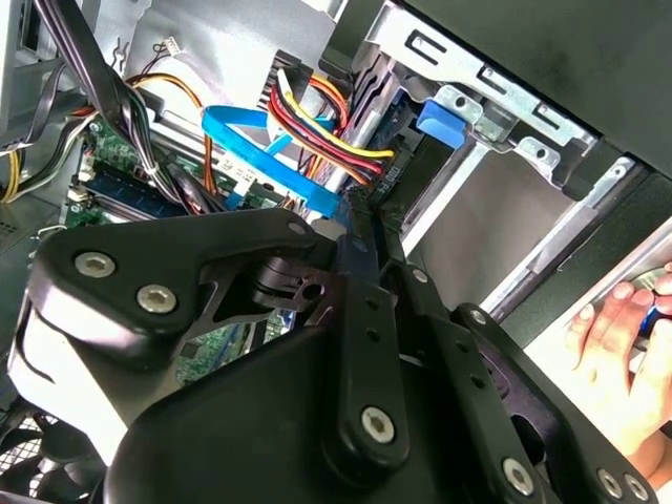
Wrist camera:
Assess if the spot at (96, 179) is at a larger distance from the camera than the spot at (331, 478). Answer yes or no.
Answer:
yes
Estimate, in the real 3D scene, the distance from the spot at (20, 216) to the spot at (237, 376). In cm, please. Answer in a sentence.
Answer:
The vector from the spot at (20, 216) to the spot at (237, 376) has a length of 32.5 centimetres.
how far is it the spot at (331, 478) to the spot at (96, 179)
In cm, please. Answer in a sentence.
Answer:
Going straight from the spot at (331, 478) to the spot at (96, 179) covers 29.6 centimetres.
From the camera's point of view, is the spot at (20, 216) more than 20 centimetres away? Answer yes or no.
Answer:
yes
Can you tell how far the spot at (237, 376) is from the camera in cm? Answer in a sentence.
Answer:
The z-distance from the camera to the spot at (237, 376) is 6.9 centimetres.
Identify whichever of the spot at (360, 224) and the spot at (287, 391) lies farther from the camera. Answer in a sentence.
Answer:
Of the spot at (360, 224) and the spot at (287, 391), the more remote from the camera is the spot at (360, 224).
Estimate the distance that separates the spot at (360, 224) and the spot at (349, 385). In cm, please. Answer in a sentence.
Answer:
The distance separating the spot at (360, 224) and the spot at (349, 385) is roughly 7.4 centimetres.
